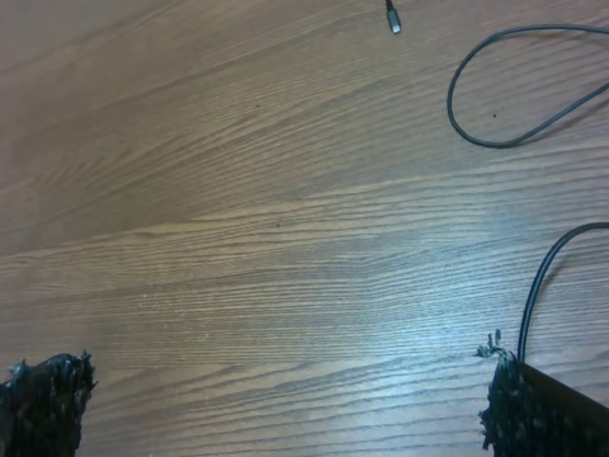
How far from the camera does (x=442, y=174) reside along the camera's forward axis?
380 mm

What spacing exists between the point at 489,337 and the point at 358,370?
0.109 meters

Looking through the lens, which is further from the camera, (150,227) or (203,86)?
(203,86)

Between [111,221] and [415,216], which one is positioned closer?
[415,216]

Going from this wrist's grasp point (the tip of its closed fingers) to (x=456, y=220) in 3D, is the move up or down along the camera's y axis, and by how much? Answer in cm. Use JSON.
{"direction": "up", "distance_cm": 4.2}

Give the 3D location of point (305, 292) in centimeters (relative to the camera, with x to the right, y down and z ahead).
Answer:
(0.0, 6.1, 39.3)

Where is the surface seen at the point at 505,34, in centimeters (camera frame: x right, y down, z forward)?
(19.5, -18.8, 40.2)

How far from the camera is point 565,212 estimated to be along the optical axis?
1.094 feet

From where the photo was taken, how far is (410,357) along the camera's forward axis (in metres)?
0.342

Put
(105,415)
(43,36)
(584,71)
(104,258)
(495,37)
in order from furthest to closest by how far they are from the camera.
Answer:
1. (43,36)
2. (104,258)
3. (105,415)
4. (495,37)
5. (584,71)

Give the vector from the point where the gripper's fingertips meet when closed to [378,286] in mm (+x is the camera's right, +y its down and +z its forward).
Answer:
(69, 17, 274)

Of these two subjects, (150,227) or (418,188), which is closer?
(418,188)

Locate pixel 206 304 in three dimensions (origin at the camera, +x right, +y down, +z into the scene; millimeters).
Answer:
(-103, 79, 428)

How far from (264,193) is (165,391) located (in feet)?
0.747

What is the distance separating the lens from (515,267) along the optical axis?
334 millimetres

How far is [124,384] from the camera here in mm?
433

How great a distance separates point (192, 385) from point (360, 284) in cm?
19.5

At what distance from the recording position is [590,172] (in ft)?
1.104

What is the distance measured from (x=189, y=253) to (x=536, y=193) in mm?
344

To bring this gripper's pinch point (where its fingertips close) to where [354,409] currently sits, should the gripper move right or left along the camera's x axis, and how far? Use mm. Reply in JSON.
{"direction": "right", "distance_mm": 45}

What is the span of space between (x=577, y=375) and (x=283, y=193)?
29.5 centimetres

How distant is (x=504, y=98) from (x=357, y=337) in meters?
0.256

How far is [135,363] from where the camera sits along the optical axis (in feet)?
1.433

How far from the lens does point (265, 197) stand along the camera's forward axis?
17.43 inches

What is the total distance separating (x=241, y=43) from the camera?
1.752 ft

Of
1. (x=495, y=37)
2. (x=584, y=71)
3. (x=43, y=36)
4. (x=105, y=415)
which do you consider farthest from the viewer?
(x=43, y=36)

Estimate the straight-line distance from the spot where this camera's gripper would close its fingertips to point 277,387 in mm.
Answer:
301
